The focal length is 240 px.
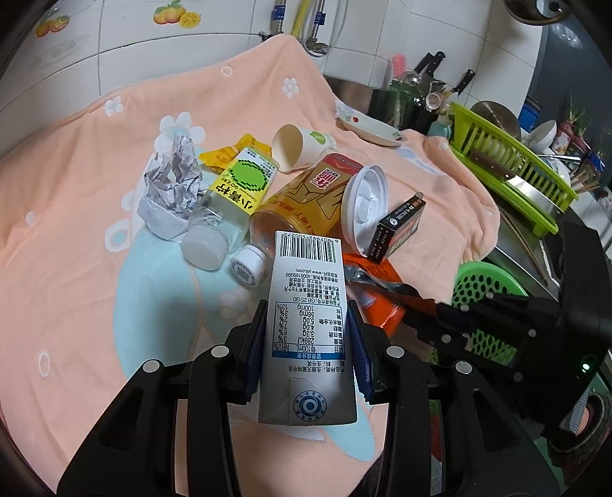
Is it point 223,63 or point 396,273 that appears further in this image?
point 223,63

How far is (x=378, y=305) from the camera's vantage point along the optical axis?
159mm

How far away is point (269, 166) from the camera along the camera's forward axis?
10.53 inches

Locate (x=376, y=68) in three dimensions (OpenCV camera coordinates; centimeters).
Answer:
(20.6, -53.7, 53.6)

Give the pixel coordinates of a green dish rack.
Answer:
[510, 164]

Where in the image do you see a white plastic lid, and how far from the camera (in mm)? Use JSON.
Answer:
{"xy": [363, 206], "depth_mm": 239}

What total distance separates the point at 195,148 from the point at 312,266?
36.4 cm

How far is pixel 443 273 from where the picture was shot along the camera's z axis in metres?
0.249

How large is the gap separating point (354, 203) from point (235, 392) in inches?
6.91

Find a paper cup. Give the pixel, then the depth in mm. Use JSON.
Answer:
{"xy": [301, 147], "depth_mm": 295}

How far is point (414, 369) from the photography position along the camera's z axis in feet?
0.219

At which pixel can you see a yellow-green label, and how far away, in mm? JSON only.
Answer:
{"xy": [247, 179], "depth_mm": 229}

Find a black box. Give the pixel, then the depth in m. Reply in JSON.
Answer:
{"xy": [397, 229], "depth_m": 0.214}

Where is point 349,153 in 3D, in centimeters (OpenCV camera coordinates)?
(7.8, -17.7, 41.4)

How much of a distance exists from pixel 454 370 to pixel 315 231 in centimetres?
14.5

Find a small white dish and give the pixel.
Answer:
(371, 127)

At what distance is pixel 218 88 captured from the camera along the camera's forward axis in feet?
1.168

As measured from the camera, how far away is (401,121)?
0.619m

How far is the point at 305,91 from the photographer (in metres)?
0.431

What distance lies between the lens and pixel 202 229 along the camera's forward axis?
0.594ft

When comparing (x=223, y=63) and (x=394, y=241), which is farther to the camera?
(x=223, y=63)

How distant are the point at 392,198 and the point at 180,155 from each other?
0.288 metres
